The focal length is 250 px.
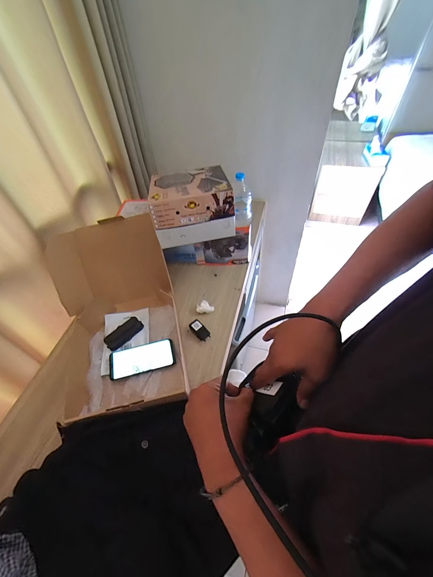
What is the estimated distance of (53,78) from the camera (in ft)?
2.113

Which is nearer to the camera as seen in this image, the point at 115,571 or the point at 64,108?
the point at 115,571

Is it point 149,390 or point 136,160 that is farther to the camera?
point 136,160

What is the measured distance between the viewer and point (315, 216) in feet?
6.015

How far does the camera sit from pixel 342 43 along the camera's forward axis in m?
0.635

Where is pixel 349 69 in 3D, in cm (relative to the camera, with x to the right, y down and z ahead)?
(54.7, -90.4, 102.3)

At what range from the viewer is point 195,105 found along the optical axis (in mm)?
674

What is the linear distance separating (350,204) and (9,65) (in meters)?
1.808

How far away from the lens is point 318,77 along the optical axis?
77.2 cm

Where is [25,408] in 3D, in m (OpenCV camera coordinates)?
(-0.487, 0.307, 0.631)

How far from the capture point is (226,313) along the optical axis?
30.21 inches

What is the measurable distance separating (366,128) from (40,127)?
173.0 cm

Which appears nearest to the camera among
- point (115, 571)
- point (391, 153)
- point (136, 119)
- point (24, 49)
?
point (115, 571)

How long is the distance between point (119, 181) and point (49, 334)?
58.5 centimetres

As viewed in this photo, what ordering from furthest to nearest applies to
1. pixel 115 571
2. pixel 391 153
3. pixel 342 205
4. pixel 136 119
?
1. pixel 342 205
2. pixel 391 153
3. pixel 136 119
4. pixel 115 571

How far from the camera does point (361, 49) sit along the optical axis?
0.999 meters

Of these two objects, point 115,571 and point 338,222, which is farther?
point 338,222

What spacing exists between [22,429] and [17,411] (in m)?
0.056

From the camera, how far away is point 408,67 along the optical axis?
1297 millimetres

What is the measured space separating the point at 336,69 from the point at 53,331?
1199 millimetres

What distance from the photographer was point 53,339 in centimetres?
79.2

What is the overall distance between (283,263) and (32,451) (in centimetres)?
117.7

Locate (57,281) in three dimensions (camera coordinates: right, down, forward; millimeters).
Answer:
(-453, -21, 708)
